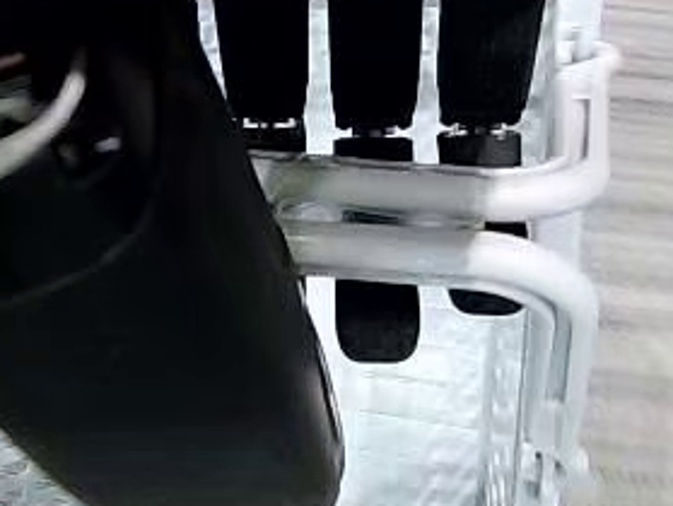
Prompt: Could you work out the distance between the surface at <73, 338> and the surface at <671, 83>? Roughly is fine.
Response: Roughly 88 centimetres.

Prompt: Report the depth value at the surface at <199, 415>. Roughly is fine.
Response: That's 7 centimetres.

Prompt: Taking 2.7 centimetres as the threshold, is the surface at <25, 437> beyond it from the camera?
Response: Yes

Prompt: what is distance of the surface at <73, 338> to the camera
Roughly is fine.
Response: The depth is 6 centimetres.

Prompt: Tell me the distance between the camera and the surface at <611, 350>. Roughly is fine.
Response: That's 68 centimetres.

